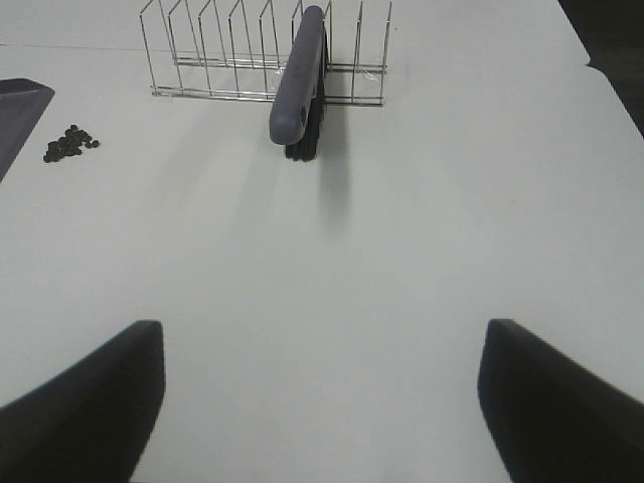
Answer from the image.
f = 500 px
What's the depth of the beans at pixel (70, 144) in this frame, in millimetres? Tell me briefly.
584 mm.
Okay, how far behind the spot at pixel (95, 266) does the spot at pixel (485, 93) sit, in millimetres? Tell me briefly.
Around 191 mm, I think.
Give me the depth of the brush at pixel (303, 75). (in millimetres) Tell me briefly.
It's about 448 mm away.
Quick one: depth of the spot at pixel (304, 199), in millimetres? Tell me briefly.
The spot at pixel (304, 199) sits about 519 mm away.
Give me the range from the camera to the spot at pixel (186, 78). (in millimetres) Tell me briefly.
683 mm or so.
